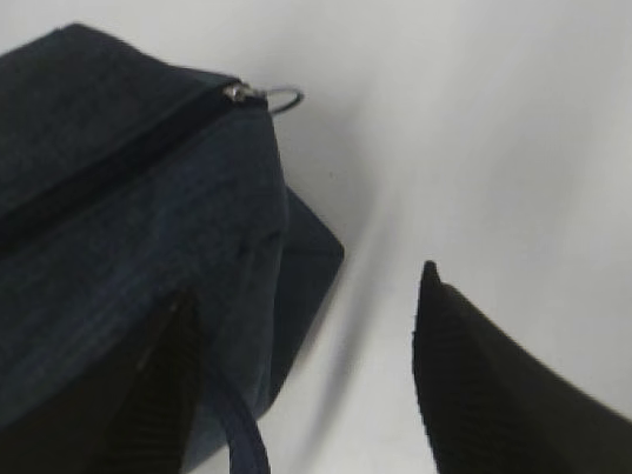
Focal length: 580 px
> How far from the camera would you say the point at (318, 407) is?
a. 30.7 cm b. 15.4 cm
a
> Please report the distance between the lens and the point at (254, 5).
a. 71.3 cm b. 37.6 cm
b
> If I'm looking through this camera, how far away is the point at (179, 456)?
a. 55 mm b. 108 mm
b
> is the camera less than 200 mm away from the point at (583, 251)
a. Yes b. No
b
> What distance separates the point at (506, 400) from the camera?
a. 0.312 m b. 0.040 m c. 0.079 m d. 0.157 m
c
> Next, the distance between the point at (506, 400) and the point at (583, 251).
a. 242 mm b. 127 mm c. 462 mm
a
